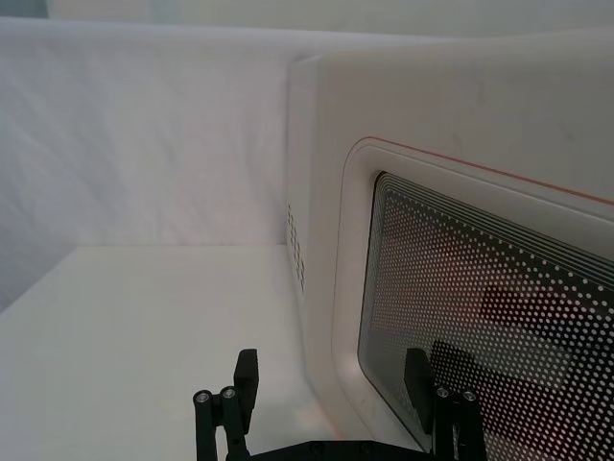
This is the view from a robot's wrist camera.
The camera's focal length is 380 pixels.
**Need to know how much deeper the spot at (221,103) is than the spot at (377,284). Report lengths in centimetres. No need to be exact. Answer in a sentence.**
It's 28 centimetres deeper.

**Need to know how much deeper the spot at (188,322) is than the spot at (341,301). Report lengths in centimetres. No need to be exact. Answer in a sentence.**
It's 14 centimetres deeper.

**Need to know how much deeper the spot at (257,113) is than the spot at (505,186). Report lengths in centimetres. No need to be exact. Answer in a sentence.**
It's 38 centimetres deeper.

